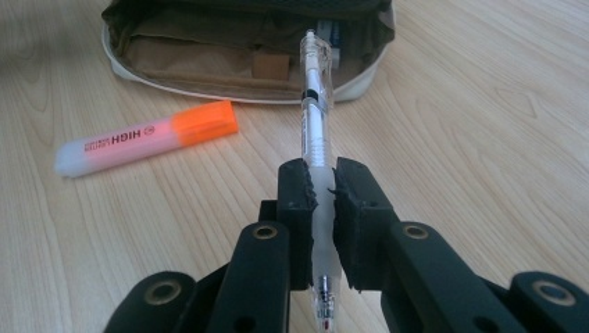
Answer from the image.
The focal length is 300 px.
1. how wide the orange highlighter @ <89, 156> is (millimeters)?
Approximately 21 mm.
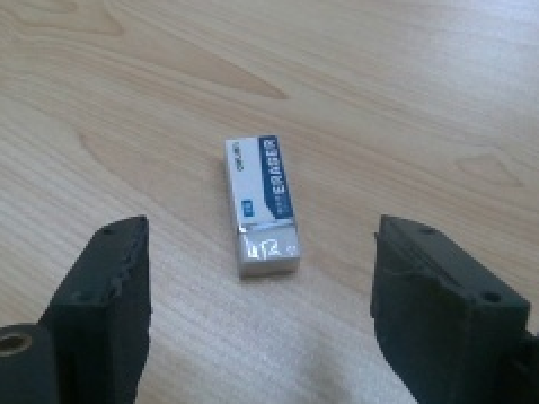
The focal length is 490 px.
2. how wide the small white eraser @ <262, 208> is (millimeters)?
Approximately 17 mm.
